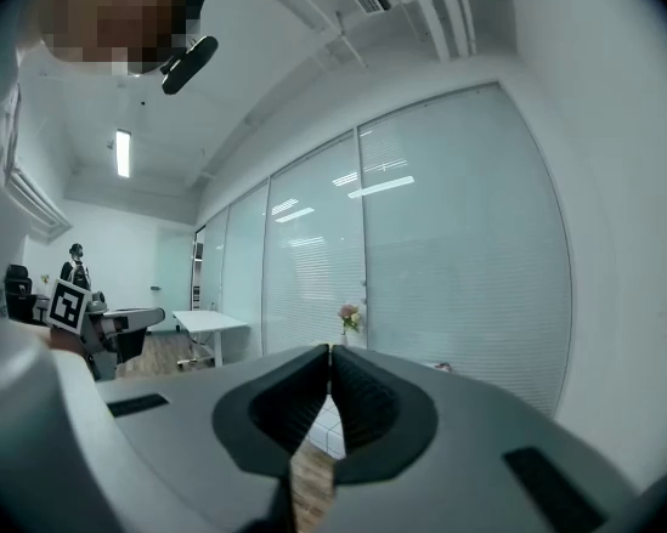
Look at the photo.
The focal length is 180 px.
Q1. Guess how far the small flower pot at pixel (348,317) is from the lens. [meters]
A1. ~0.99 metres

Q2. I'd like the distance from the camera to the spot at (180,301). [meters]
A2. ~3.40 metres

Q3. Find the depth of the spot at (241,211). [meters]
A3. ~2.27 metres

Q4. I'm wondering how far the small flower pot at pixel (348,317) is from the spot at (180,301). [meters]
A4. ~4.30 metres

